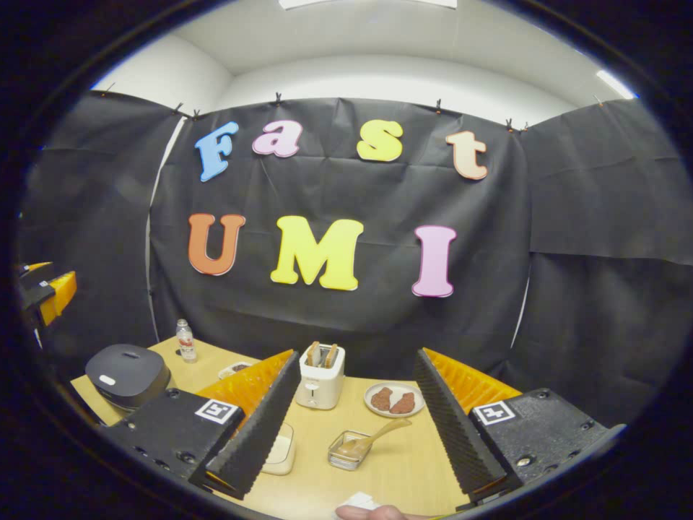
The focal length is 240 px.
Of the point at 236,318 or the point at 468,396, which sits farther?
the point at 236,318

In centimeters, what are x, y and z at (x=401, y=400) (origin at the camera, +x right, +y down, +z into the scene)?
(17.0, 51.3, 60.6)

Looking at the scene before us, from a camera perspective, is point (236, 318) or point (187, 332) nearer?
point (187, 332)

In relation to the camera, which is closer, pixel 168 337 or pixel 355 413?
pixel 355 413

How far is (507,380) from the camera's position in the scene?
73.2 cm

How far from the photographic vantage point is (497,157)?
84.1cm

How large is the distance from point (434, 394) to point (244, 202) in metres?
1.036

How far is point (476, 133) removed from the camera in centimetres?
86.6

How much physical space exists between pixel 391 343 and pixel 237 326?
67.0cm

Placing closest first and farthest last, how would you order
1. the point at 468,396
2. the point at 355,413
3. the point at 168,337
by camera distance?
the point at 468,396
the point at 355,413
the point at 168,337

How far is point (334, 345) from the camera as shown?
2.311ft

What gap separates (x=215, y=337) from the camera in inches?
36.06

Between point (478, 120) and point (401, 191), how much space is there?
0.691 meters

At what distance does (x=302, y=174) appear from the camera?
0.925 metres

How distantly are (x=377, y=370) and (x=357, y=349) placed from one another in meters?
0.147

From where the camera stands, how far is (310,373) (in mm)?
556

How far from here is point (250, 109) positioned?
0.929m

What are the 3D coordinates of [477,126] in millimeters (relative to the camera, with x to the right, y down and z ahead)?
(660, -787, 866)

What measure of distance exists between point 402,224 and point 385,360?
2.109 ft

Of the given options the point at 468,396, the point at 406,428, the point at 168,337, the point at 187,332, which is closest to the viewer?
the point at 468,396

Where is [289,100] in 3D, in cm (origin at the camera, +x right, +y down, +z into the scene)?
(-32.2, -97.3, 93.7)

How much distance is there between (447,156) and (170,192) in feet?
4.416

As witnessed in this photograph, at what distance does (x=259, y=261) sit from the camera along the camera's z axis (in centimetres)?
92.2
